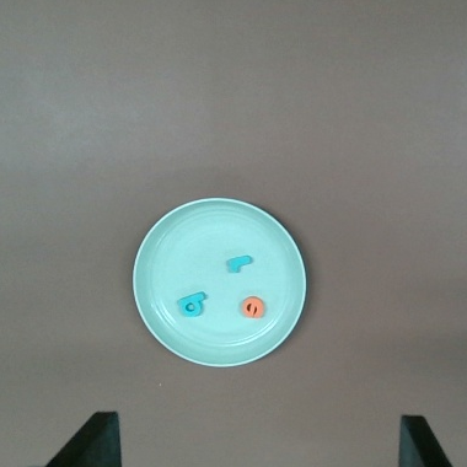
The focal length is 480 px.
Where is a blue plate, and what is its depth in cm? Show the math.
Location: (216, 256)
Endpoints: (134, 282), (305, 282)
Size in pixels = 305 - 134 = 171 px
Actual size ≈ 19.8 cm
Depth = focal length × actual size / size in pixels = 480 × 19.8 / 171 = 55.6 cm
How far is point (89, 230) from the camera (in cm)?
56.5
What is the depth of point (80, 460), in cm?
12.1
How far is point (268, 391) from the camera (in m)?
0.59
